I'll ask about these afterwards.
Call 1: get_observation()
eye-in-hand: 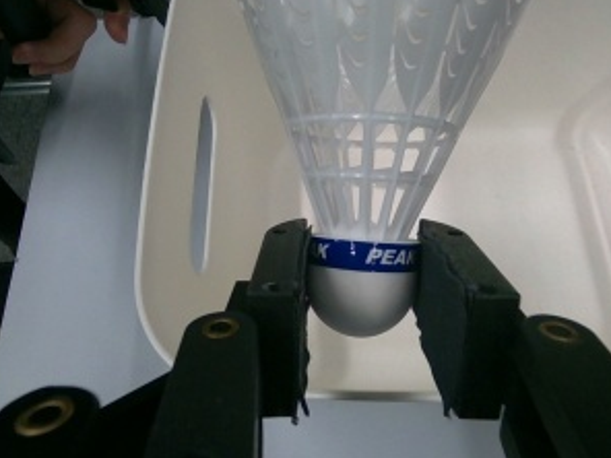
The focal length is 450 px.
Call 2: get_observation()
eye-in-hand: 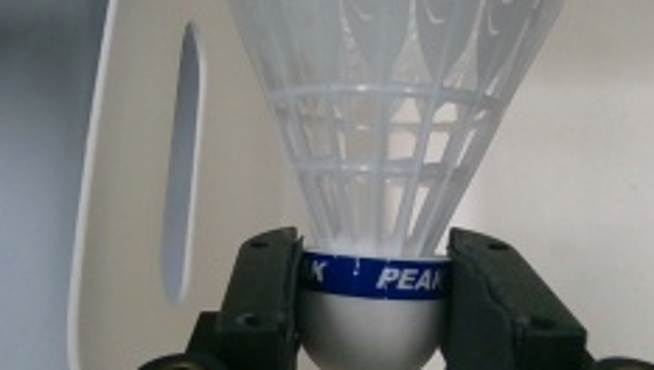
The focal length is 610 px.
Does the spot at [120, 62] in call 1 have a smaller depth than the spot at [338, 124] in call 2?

no

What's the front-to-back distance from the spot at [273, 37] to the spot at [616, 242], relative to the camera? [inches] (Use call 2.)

roughly 7.1 inches

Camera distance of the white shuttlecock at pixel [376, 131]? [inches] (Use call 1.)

roughly 2.8 inches

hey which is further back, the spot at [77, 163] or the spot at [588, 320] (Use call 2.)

the spot at [77, 163]

